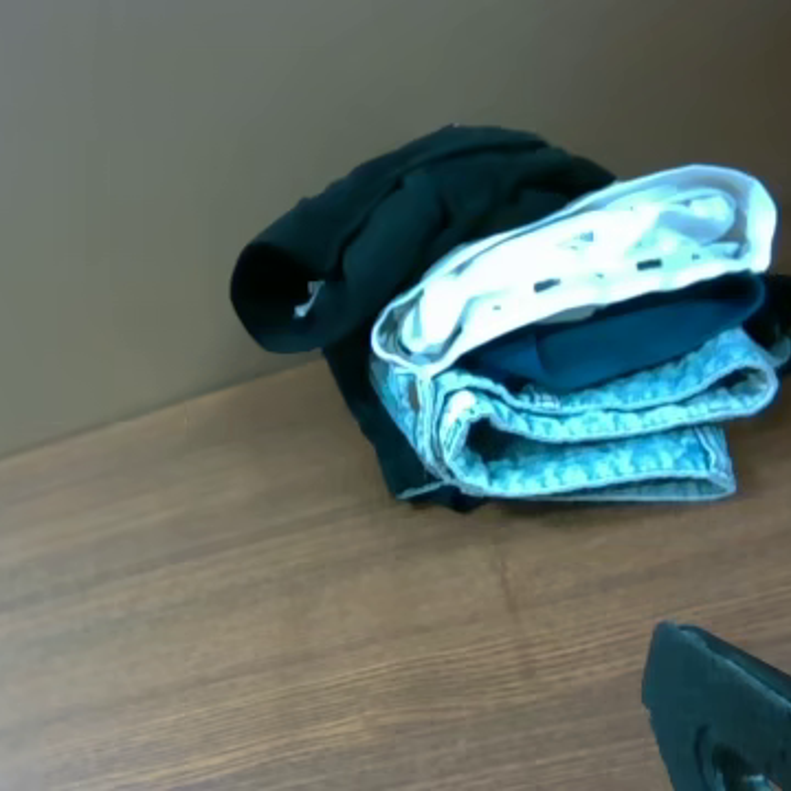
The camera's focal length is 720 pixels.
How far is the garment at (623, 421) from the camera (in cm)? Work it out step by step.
True span ≈ 16.6 cm
Edges: (410, 439), (756, 411)
Apparent span = √((756 - 410)² + (439 - 411)²) = 347 px
Distance from the camera = focal length · true span / apparent span = 720 · 16.6 / 347 = 34.4 cm
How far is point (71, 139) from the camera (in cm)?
52.8
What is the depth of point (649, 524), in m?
0.345
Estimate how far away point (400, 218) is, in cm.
39.8
